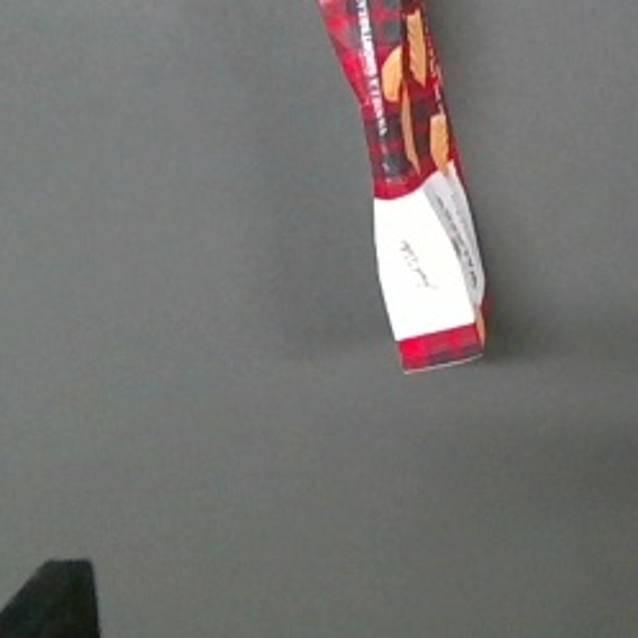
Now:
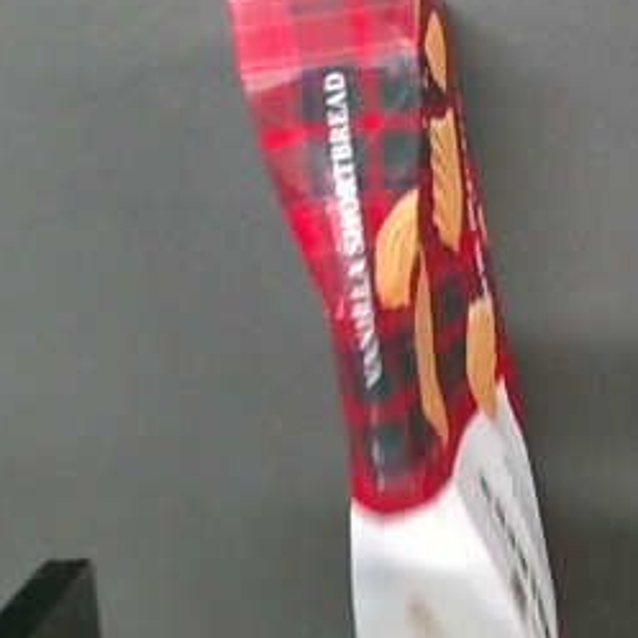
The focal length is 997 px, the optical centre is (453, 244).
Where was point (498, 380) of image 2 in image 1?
[449, 160]
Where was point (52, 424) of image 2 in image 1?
[199, 197]
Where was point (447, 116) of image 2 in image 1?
[415, 13]
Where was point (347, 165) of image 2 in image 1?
[367, 35]
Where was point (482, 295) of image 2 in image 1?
[439, 113]
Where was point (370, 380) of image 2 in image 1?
[381, 133]
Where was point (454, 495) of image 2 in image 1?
[421, 190]
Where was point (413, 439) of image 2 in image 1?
[402, 164]
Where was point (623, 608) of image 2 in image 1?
[525, 293]
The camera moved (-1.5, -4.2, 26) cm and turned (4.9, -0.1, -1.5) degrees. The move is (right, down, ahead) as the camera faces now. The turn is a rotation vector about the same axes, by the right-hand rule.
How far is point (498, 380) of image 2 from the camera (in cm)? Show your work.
Match in image 1: (449, 160)
Lens distortion: small
Without the rotation = (449, 160) rotated by (-4.9, 0.1, 1.5) degrees = (452, 245)
Parallax in y = 245 - 380 = -135 px
Pixels from centre = 245 - 244 = 1 px
Depth = (focal length * move down - pixels from centre * move ahead) / parallax = (997 * (-4.2) - 1 * 26) / (-135) = (-4187.4 - 26) / (-135) = -4213.4 / (-135) = 31.2 cm
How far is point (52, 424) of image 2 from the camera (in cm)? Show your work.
Match in image 1: (199, 197)
Lens distortion: small
Without the rotation = (199, 197) rotated by (-4.9, 0.1, 1.5) degrees = (201, 276)
Parallax in x = 201 - 52 = 149 px
Pixels from centre = 201 - 453 = -252 px
Depth = (focal length * move right - pixels from centre * move ahead) / parallax = (997 * (-1.5) - (-252) * 26) / 149 = (-1495.5 - (-6552)) / 149 = 5056.5 / 149 = 33.9 cm
